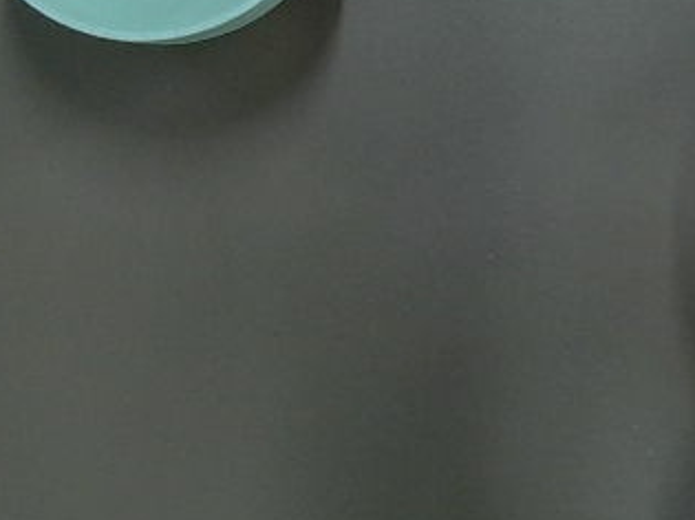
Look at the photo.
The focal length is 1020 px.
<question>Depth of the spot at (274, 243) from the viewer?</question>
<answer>15.7 inches.</answer>
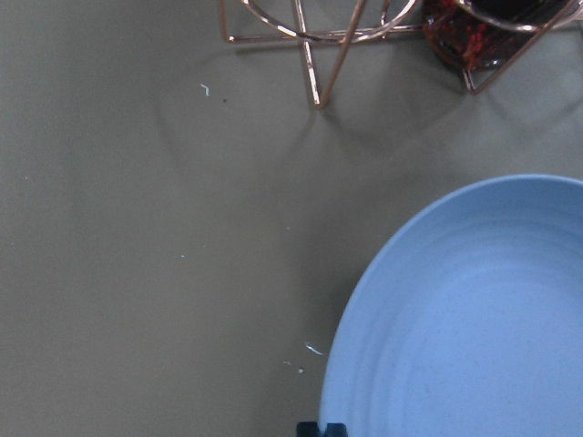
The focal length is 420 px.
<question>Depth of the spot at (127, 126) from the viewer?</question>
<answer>8.4 inches.</answer>
